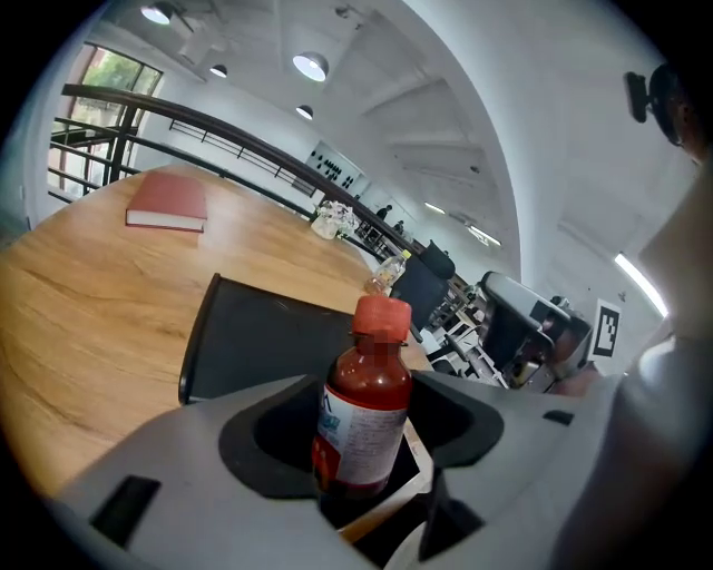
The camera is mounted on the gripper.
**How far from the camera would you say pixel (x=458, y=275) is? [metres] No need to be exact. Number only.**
5.40

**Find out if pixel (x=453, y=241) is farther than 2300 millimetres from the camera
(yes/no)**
yes

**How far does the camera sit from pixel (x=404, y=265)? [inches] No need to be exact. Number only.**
23

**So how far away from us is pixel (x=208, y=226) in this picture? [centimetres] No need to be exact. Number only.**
30

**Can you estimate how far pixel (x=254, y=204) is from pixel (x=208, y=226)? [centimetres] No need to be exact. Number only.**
30

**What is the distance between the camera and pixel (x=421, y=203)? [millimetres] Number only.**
6617

